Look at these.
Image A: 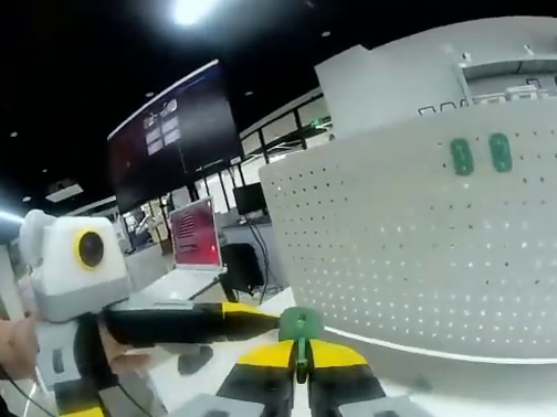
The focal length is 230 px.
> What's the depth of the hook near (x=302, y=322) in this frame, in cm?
I'd say 12 cm.
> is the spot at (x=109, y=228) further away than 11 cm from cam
yes
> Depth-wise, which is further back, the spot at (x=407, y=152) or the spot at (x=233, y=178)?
It would be the spot at (x=233, y=178).
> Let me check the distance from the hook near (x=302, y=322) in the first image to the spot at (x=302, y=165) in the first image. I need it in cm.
I get 31 cm.
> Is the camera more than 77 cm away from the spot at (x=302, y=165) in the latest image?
no
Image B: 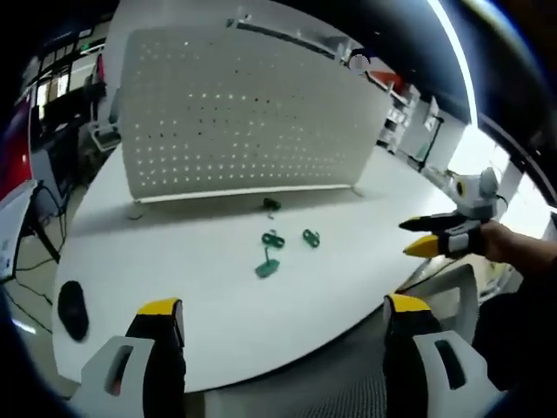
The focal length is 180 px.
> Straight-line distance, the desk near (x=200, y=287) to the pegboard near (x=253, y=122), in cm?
roughly 32 cm
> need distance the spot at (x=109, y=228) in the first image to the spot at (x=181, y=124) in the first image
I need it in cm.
~63 cm
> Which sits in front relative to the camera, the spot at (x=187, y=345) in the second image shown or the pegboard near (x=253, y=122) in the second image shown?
the spot at (x=187, y=345) in the second image shown
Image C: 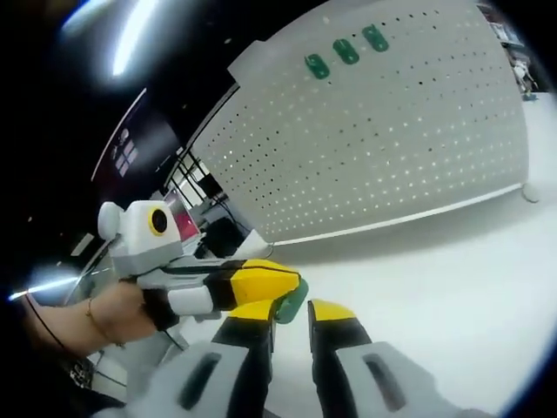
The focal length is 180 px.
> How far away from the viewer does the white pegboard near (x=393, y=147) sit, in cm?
Around 24 cm.
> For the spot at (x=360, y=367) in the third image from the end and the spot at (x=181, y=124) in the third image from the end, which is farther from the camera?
I think the spot at (x=181, y=124) in the third image from the end.
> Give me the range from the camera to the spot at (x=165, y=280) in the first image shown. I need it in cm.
It's roughly 81 cm from the lens.
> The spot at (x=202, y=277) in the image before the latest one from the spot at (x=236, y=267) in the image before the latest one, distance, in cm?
roughly 6 cm
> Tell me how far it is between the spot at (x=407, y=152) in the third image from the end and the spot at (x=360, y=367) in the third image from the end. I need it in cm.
My estimate is 26 cm.
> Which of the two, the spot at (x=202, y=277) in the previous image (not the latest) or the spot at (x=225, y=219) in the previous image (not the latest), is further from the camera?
I think the spot at (x=225, y=219) in the previous image (not the latest).
